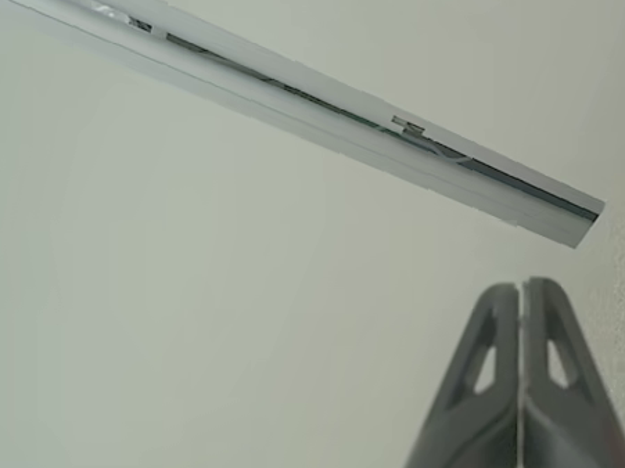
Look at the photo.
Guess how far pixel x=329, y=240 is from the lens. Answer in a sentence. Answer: Pixel x=329, y=240 lies at roughly 0.820m from the camera.
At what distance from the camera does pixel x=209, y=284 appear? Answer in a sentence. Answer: Pixel x=209, y=284 appears at a camera distance of 0.888m.
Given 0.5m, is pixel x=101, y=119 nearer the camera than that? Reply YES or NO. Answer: NO
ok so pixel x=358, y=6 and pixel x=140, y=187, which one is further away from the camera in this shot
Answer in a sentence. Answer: Between pixel x=358, y=6 and pixel x=140, y=187, the object deeper in the scene is pixel x=140, y=187.
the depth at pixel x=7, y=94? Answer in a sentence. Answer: In this image, the depth of pixel x=7, y=94 is roughly 0.813m.
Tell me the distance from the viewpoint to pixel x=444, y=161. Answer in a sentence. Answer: The z-distance from the camera to pixel x=444, y=161 is 0.744m.
